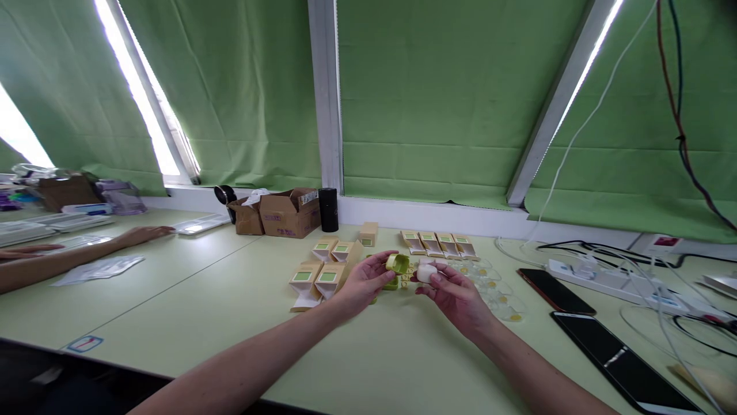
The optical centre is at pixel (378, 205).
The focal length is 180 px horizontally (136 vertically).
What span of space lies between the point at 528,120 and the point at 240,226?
1.145 m

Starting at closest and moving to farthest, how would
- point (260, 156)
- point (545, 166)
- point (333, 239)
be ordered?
point (333, 239) < point (545, 166) < point (260, 156)

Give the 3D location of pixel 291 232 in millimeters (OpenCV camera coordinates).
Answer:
(-309, 128, 652)

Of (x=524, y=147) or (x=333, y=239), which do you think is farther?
(x=524, y=147)

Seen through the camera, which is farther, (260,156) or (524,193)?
(260,156)

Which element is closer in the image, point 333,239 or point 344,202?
point 333,239

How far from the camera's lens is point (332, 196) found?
0.664m

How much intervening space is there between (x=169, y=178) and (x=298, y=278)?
1.159m

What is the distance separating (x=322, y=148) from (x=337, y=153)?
6.3cm

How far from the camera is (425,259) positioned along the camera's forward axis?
0.520 metres

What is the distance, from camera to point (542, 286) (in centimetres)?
46.1

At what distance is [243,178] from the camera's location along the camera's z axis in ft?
2.937

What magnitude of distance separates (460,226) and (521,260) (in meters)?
0.230

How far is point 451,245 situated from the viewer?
0.594m

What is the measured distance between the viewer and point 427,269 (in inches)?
12.94

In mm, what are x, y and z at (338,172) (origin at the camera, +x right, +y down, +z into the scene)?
(-170, -185, 781)

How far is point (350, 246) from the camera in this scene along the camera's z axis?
0.541 meters

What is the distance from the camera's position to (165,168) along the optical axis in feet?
4.277

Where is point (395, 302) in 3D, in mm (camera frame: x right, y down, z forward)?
(35, 274, 393)

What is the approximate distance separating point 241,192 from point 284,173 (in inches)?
8.18

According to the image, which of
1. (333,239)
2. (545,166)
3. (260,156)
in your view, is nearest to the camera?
(333,239)

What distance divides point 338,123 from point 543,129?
701mm

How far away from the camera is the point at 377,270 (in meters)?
0.377
